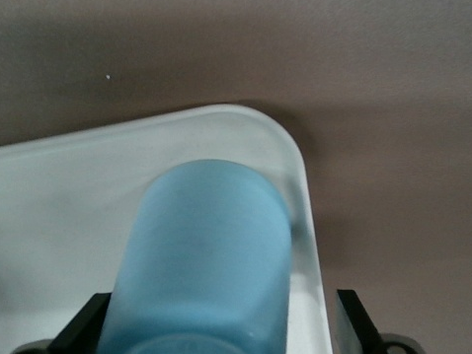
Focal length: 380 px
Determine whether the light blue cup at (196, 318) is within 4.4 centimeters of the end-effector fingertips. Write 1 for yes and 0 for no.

0

